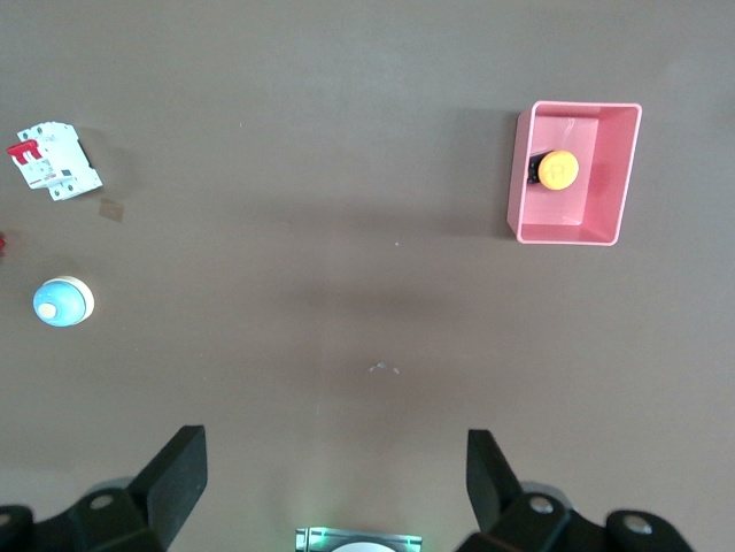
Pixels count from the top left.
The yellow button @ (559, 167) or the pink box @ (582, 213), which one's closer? The yellow button
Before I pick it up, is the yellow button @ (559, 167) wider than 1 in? Yes
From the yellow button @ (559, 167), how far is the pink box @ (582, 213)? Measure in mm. Approximately 120 mm
